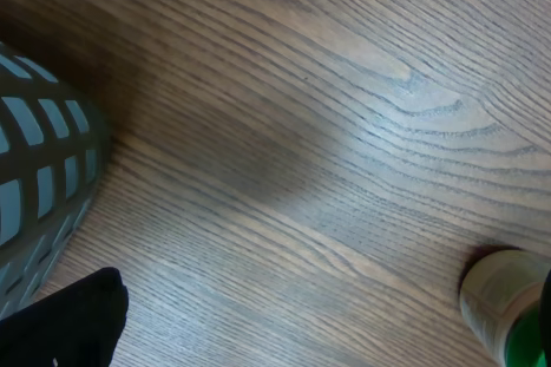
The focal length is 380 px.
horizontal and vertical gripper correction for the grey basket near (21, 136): 100 millimetres left, 21 millimetres up
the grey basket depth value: 131 millimetres
